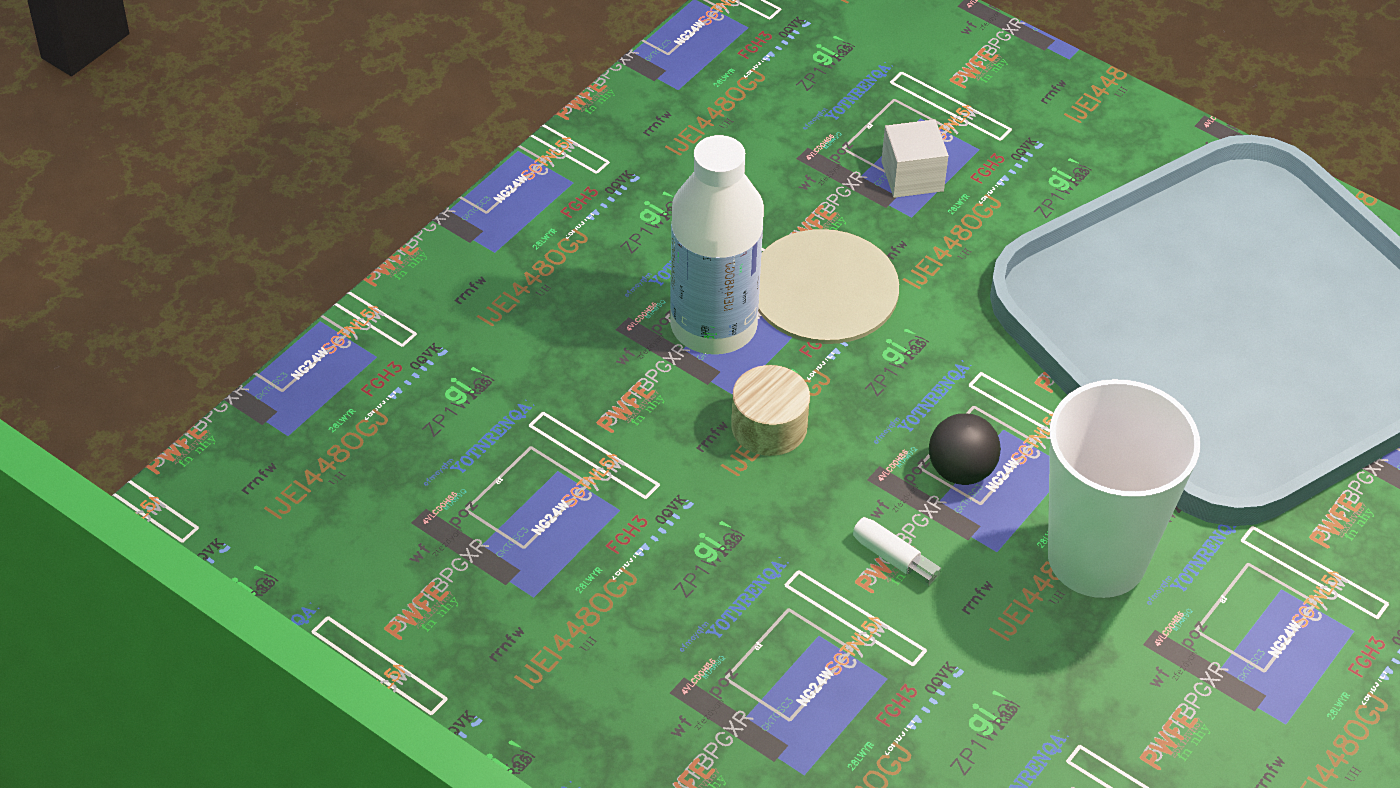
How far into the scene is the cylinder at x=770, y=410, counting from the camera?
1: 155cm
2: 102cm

1: 155cm

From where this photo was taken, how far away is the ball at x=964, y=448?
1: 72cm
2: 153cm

2: 153cm

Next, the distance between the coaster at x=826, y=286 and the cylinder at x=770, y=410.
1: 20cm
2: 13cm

2: 13cm

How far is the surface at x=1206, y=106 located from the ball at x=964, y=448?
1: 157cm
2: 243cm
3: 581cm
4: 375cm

1: 157cm

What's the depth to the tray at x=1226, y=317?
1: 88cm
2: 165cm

2: 165cm

